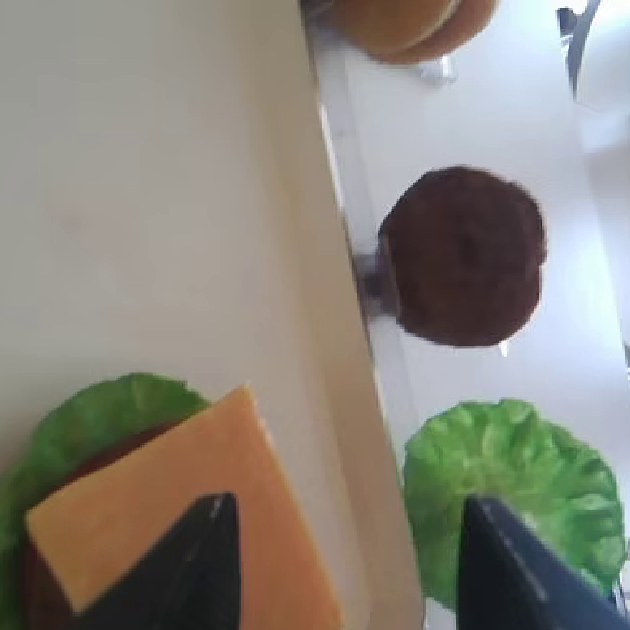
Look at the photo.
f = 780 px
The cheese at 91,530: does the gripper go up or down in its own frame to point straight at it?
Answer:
down
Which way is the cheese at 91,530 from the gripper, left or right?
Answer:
left
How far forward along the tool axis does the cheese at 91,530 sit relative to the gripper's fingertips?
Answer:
approximately 7.6 cm
